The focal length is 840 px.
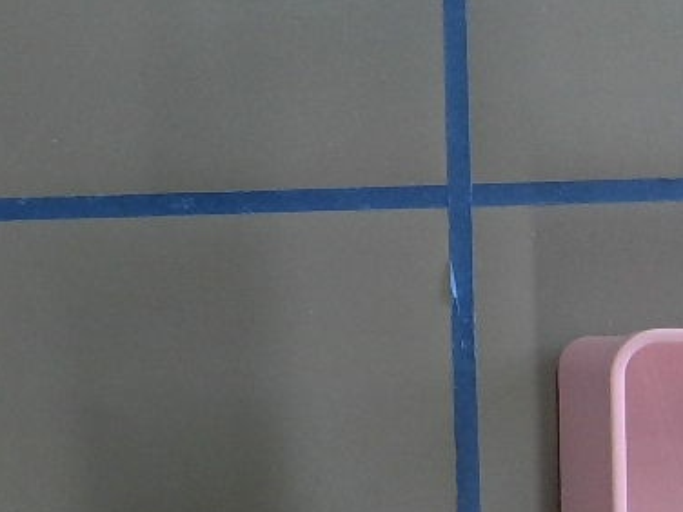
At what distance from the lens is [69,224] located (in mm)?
369

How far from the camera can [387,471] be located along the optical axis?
365 mm

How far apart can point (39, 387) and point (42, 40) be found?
155 mm

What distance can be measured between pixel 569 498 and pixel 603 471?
7.1cm

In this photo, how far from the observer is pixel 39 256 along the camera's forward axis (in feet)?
1.208

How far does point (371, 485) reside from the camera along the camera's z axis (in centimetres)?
36.5

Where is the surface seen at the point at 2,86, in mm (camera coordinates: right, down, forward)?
(-152, -76, 370)

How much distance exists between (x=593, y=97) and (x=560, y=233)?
0.061 metres

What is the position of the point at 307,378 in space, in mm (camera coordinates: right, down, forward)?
(-15, 53, 366)

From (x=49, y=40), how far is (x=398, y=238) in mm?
179

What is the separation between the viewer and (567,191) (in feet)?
1.205

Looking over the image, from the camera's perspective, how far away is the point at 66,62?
0.370 m

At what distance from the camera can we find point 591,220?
36.7cm

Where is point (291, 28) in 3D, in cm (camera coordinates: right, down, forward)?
(-2.2, -10.1, 37.0)

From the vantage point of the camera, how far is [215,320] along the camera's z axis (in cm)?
36.7

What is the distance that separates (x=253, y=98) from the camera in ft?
1.212

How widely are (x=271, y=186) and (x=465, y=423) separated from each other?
0.133 meters

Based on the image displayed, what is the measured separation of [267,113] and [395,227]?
0.248ft
